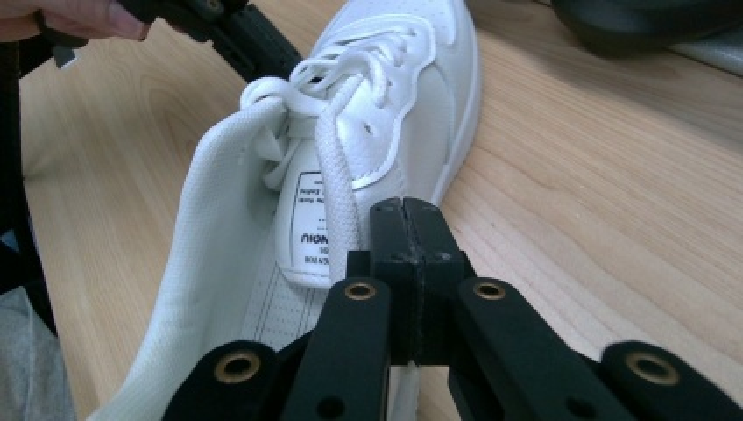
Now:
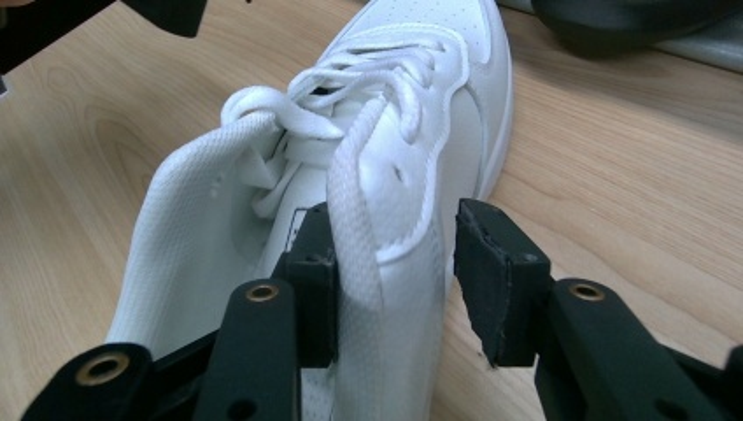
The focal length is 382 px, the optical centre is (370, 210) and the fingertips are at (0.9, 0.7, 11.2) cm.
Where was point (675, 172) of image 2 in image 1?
[665, 172]
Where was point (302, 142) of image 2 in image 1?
[301, 122]
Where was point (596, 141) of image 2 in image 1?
[596, 137]
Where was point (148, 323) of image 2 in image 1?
[190, 267]
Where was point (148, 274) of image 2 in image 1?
[193, 224]
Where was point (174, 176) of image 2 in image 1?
[212, 146]
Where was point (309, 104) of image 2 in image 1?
[308, 90]
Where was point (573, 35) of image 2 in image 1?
[588, 35]
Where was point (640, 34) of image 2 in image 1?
[647, 37]
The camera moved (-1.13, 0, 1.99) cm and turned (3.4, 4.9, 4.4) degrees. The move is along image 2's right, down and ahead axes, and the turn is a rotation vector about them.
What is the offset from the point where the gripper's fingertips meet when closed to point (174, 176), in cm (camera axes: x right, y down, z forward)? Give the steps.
Match in image 1: (212, 146)
Lens distortion: small
Corrected for the turn = (212, 146) rotated by (-3.4, -4.9, -4.4) degrees = (170, 181)
Parallax in y = 181 - 176 = 5 px, too small to triangulate
Depth by eye ≈ 8.1 cm
Right of the camera = (x - centre x) · depth / focal length = (174 - 370) · 8.1 / 382 = -4.2 cm
Down from the camera = (y - centre y) · depth / focal length = (176 - 210) · 8.1 / 382 = -0.7 cm
From the fingertips = (right, down, depth) - fingertips = (-4.2, -0.7, 8.1) - (0.9, 0.7, 11.2) = (-5.1, -1.4, -3.1) cm
Would closing now pinch that exact spot? no
